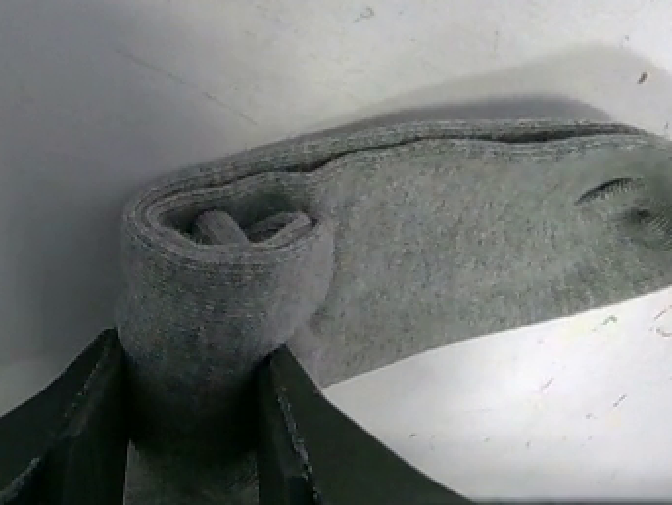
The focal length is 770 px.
Point (424, 310) sits 20 cm from the camera.
The distance from the camera to point (222, 496) is 15 cm.
In this image, the depth of the grey sock at pixel (465, 245) is roughly 19 cm.
Of the two, point (32, 106) and point (234, 212), the farther is point (234, 212).
Taking depth into account, the grey sock at pixel (465, 245) and point (367, 4) are 7 cm apart.
Measured point to point, point (234, 212) and point (222, 496) are 5 cm apart.
Of point (408, 278) and point (367, 4), the camera is farther from point (408, 278).
The segment joining point (32, 106) and point (424, 310) has a length of 11 cm.
